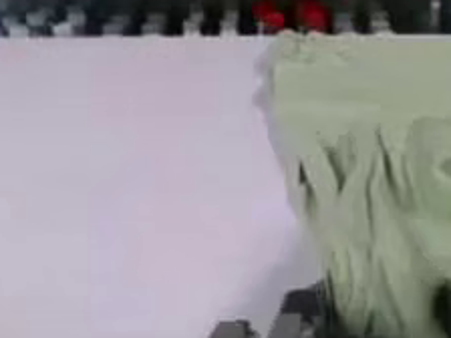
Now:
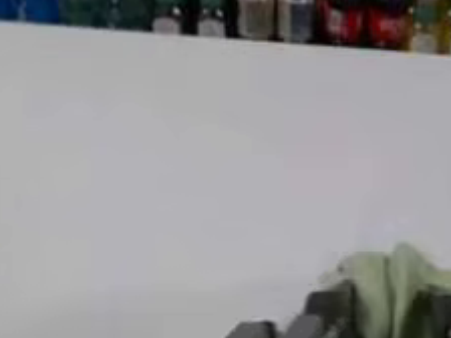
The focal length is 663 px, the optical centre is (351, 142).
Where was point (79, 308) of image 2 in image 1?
[58, 180]
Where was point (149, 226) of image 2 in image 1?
[106, 137]
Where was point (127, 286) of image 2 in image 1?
[92, 167]
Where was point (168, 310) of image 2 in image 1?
[122, 176]
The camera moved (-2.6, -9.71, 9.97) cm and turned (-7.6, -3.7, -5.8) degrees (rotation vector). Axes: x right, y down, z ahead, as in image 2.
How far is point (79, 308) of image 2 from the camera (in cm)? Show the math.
In image 1: (58, 180)
Lens distortion: small
Without the rotation = (58, 180) rotated by (7.6, 3.7, 5.8) degrees = (109, 65)
Disparity in y = 65 - 308 = -243 px
Pixels from centre = 65 - 142 = -77 px
Depth = (focal length * move down - pixels from centre * move ahead) / disparity = (663 * (-9.71) - (-77) * 9.97) / (-243) = (-6437.73 - (-767.69)) / (-243) = -5670.04 / (-243) = 23.3 cm
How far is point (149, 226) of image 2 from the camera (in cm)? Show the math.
In image 1: (106, 137)
Lens distortion: small
Without the rotation = (106, 137) rotated by (7.6, 3.7, 5.8) degrees = (157, 27)
Disparity in y = 27 - 226 = -199 px
Pixels from centre = 27 - 142 = -115 px
Depth = (focal length * move down - pixels from centre * move ahead) / disparity = (663 * (-9.71) - (-115) * 9.97) / (-199) = (-6437.73 - (-1146.55)) / (-199) = -5291.18 / (-199) = 26.6 cm
